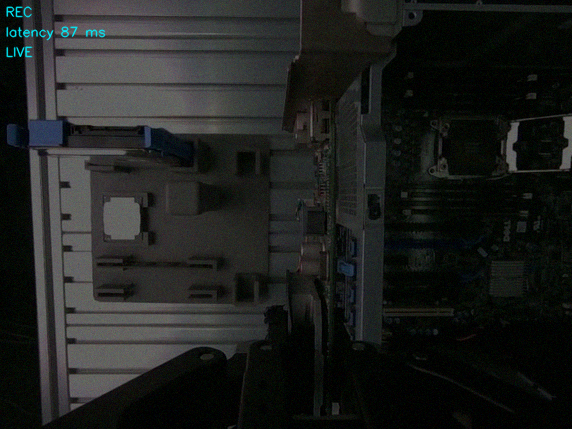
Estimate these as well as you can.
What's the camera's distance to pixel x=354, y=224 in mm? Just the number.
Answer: 307
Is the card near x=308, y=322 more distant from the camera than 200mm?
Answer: Nope.
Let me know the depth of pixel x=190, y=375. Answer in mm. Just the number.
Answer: 91
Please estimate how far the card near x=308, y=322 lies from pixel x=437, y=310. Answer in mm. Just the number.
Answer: 351
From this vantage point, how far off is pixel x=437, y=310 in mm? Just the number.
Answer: 422
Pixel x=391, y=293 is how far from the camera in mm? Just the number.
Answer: 430
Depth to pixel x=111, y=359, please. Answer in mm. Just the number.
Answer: 453
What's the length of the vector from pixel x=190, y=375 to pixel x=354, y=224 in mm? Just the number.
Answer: 235
